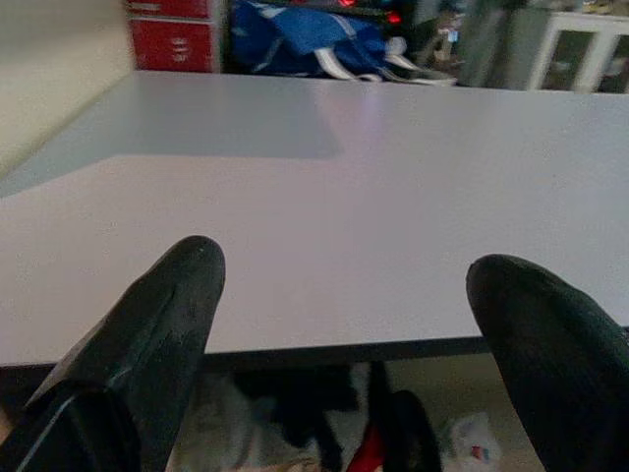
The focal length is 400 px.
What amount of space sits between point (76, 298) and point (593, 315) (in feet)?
0.796

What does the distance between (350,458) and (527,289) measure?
0.680 m

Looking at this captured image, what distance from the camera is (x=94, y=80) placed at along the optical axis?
58.9cm

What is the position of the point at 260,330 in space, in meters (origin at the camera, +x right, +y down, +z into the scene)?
(-0.030, 0.051, 0.214)

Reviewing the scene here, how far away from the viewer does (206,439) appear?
613mm

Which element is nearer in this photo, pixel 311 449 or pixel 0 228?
pixel 0 228

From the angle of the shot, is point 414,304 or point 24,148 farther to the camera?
point 24,148

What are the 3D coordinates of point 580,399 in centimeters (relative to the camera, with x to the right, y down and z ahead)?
(4.3, 2.7, 6.5)

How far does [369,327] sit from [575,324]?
0.157 metres

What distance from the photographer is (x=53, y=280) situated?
0.236 meters

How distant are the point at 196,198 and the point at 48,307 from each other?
0.140m

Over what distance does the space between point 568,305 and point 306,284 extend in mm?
184

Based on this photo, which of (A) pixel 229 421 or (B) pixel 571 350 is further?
(A) pixel 229 421

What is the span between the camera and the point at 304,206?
0.331m

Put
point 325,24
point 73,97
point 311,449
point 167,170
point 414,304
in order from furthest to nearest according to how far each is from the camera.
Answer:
point 325,24
point 311,449
point 73,97
point 167,170
point 414,304

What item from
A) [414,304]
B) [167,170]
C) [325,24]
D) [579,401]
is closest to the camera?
[579,401]

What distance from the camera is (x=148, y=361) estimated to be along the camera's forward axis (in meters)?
0.063

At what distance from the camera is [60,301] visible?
222 millimetres

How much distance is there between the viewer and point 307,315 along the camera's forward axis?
226 millimetres

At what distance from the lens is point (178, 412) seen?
0.242 feet

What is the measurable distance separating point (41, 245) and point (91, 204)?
57 millimetres

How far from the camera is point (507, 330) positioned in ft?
0.281

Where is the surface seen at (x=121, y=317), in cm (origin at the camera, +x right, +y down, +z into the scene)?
(-3.3, 1.4, 6.6)
